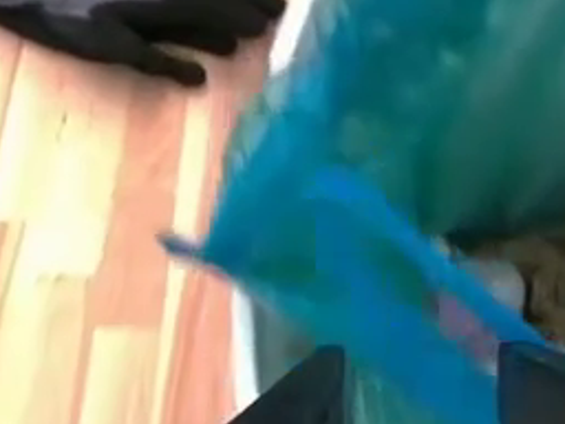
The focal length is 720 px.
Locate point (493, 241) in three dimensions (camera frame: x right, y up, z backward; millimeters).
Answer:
(105, -15, -346)

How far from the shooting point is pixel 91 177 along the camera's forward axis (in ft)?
1.696

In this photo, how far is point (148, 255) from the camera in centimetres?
48.8

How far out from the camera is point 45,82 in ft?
1.819

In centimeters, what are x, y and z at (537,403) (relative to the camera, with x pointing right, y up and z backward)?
(3.2, -2.4, -8.7)

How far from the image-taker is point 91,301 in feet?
1.566

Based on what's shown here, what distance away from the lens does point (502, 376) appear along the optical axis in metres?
0.101

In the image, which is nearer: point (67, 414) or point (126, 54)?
point (67, 414)

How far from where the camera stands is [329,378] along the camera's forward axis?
9.2 cm

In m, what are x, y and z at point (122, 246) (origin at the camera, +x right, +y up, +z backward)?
(-0.106, -0.024, -0.492)

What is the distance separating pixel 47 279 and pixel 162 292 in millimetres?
77

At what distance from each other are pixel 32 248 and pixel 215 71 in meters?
0.182

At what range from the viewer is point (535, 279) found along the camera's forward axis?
1.106ft

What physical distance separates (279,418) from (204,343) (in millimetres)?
387

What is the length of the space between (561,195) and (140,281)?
28.0 centimetres

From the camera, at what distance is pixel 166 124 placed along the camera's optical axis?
531 millimetres

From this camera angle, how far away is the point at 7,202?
0.514 m

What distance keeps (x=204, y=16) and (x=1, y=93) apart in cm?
16.2
